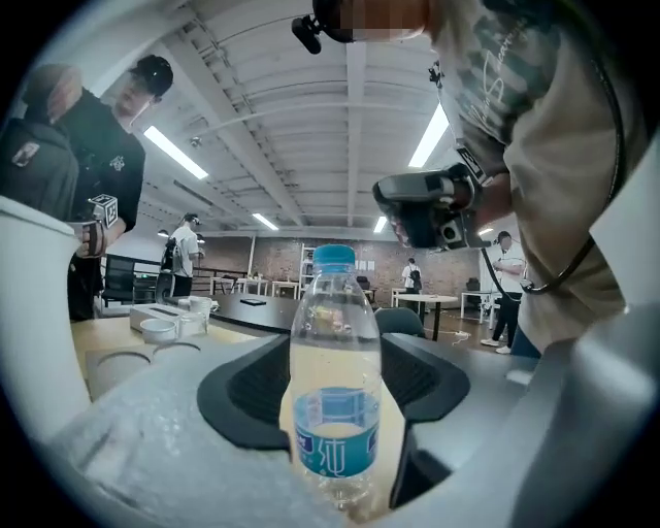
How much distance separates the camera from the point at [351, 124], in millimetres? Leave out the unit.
1464
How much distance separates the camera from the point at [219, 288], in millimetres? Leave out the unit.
4028
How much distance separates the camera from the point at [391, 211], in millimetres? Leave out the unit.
186
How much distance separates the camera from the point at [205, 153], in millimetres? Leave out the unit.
2057
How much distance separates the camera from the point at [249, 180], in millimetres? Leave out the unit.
3086
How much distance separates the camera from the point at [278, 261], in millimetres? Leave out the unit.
5398
